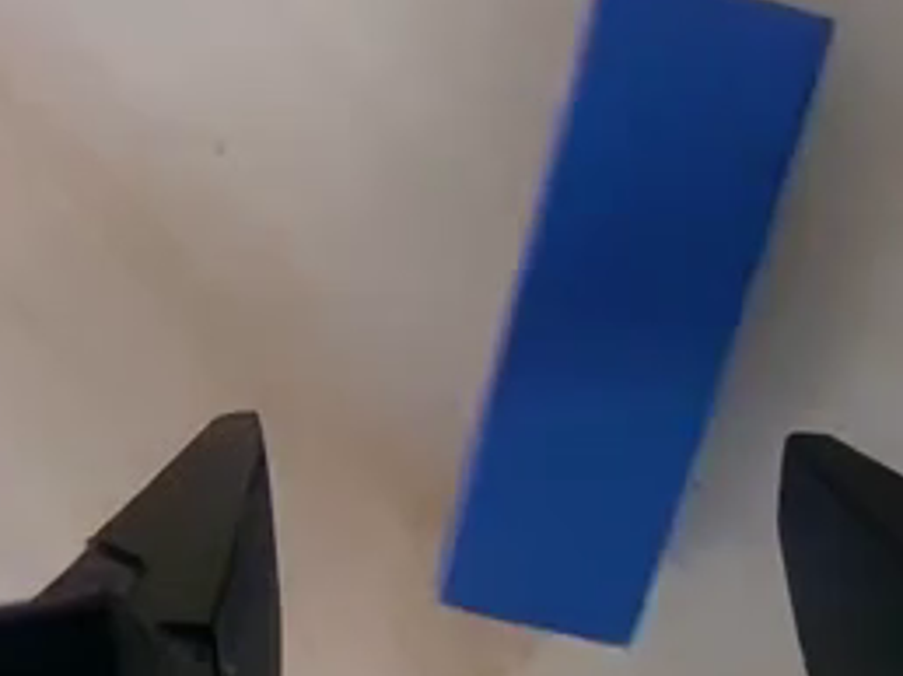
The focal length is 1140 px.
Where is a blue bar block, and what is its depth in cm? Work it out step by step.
Pixel: (642, 302)
Opposite edges: (518, 277), (738, 337)
Apparent size = √((738 − 518)² + (337 − 277)²) = 228 px
Real size ≈ 2.4 cm
Depth = focal length × real size / apparent size = 1140 × 2.4 / 228 = 12.0 cm
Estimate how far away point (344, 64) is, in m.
0.130
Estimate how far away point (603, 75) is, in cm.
11.3
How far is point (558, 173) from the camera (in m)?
0.116
